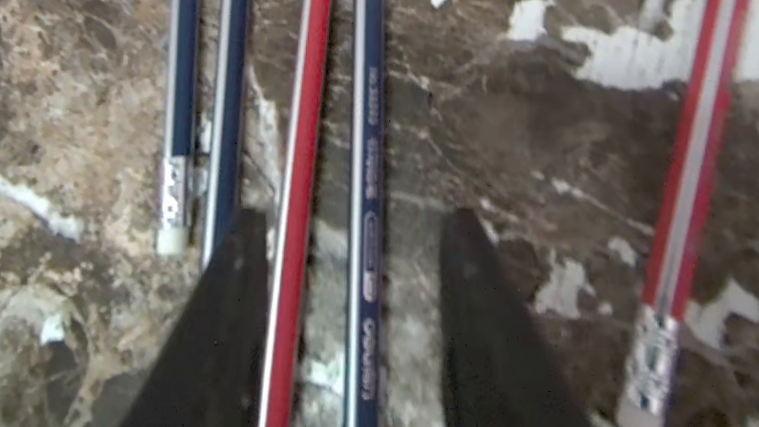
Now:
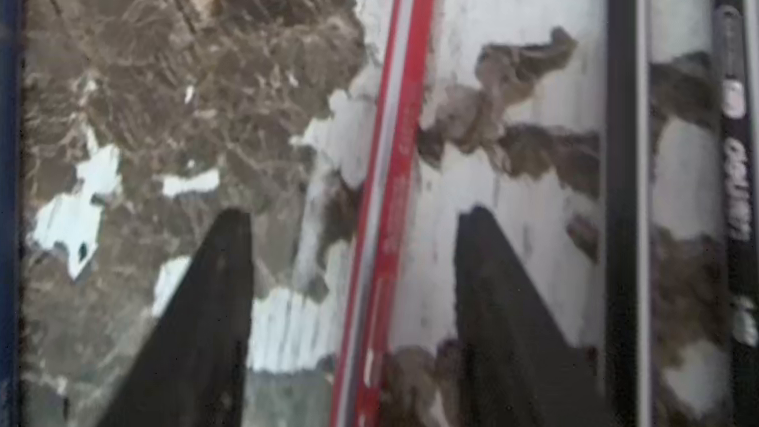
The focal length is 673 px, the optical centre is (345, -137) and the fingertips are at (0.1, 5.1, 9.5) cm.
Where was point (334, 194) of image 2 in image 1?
out of view
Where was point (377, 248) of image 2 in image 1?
[734, 1]
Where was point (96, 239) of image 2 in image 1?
out of view
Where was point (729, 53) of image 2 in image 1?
out of view
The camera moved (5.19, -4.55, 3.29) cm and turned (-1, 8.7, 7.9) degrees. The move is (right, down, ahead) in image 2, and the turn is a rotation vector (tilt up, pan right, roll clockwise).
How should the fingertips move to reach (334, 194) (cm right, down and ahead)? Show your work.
In image 1: out of view, so can't triangulate
Estimated depth ≈ 11.7 cm
Right of the camera ≈ -0.2 cm
Down from the camera ≈ 5.4 cm
From the fingertips = (right, down, depth) − fingertips = (-0.2, 5.4, 11.7) − (0.1, 5.1, 9.5) = (-0.3, 0.3, 2.2) cm
Between the fingers? no
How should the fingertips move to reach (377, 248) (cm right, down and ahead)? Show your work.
In image 1: (734, 1)
Lens distortion: small
Without the rotation = (734, 1) rotated by (1, -8.7, -7.9) degrees = (620, -65)
Disparity in y = -65 − 248 = -313 px
Pixels from centre = -65 − (-137) = 72 px
Depth = (focal length × move down − pixels from centre × move ahead) ÷ disparity = (673 × (-4.55) − 72 × 3.29) ÷ (-313) = (-3062.15 − 236.88) ÷ (-313) = -3299.03 ÷ (-313) = 10.5 cm
Right of the camera ≈ 0.5 cm
Down from the camera ≈ 5.6 cm
From the fingertips = (right, down, depth) − fingertips = (0.5, 5.6, 10.5) − (0.1, 5.1, 9.5) = (0.4, 0.5, 1.0) cm
Between the fingers? maybe
